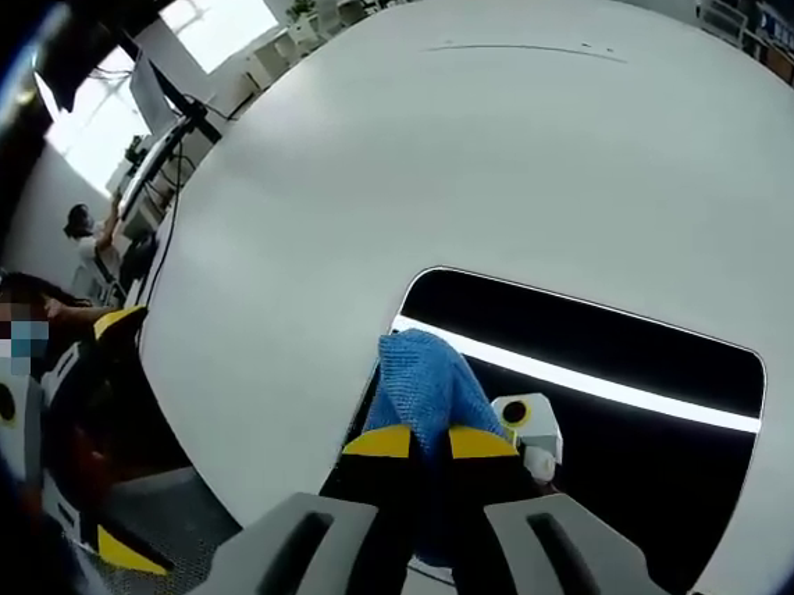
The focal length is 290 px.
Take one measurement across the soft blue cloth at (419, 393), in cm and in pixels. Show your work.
Actual size ≈ 4.5 cm
Edge pixels: (370, 410), (473, 376)
Size in pixels = √((473 − 370)² + (410 − 376)²) = 108 px
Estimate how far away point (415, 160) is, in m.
0.222
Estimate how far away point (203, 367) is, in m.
0.212
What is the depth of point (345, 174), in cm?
24.4
